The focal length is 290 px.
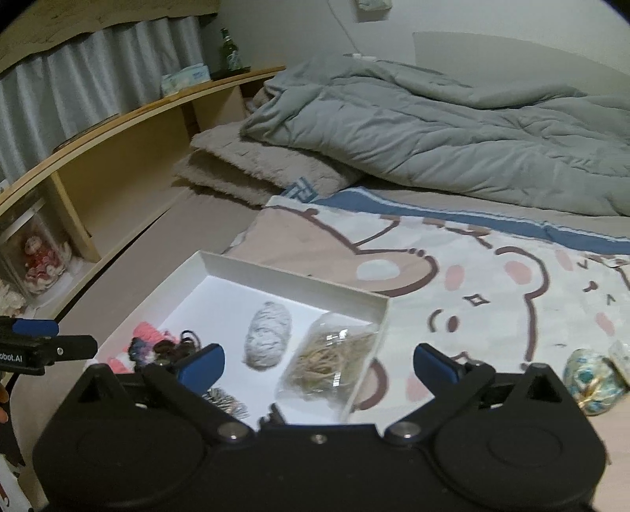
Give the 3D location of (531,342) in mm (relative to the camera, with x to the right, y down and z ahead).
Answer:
(255, 83, 285)

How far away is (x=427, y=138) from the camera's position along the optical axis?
23.06 inches

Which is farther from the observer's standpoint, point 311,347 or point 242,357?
point 242,357

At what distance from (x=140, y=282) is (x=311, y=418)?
0.454 meters

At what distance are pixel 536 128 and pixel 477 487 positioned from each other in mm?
921

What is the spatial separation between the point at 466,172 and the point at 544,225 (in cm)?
20.6

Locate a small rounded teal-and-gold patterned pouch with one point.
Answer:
(594,380)

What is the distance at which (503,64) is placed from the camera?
69.0 centimetres

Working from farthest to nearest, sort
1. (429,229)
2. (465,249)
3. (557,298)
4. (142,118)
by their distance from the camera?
1. (142,118)
2. (429,229)
3. (465,249)
4. (557,298)

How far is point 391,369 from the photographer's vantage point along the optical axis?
1.018 ft

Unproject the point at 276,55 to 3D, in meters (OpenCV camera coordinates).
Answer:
(-0.197, -0.952, 1.017)

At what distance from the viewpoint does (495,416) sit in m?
0.054

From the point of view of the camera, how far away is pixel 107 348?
315mm

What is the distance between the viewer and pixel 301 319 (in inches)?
15.15

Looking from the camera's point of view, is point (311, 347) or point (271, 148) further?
point (271, 148)

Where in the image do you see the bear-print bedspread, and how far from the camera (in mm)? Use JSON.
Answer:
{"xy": [492, 283], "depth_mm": 365}

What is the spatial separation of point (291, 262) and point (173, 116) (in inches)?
34.59

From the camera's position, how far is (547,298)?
322mm

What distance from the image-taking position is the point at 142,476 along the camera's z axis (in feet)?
0.120
